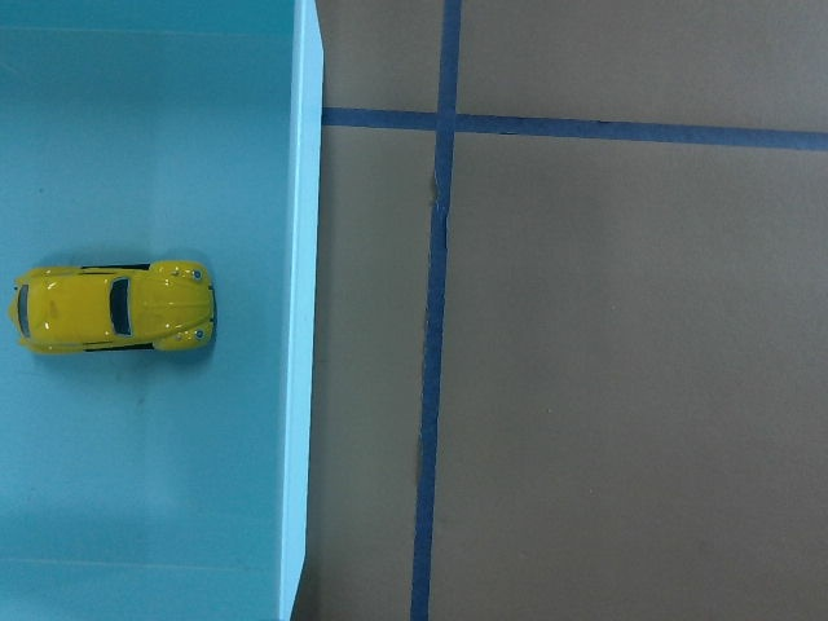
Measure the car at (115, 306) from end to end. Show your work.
Actual size ~ 10.5 cm
Edge pixels: (9, 310), (213, 304)
Size in the image = sqrt((213 - 9)**2 + (310 - 304)**2) = 204 px
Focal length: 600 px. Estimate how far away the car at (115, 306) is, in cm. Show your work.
Depth = focal length * actual size / size in the image = 600 * 10.5 / 204 = 30.9 cm
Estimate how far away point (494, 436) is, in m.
0.344
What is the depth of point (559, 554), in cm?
34.5
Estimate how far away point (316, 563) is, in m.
0.344
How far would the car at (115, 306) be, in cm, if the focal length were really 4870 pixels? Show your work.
Depth = focal length * actual size / size in the image = 4870 * 10.5 / 204 = 250.7 cm
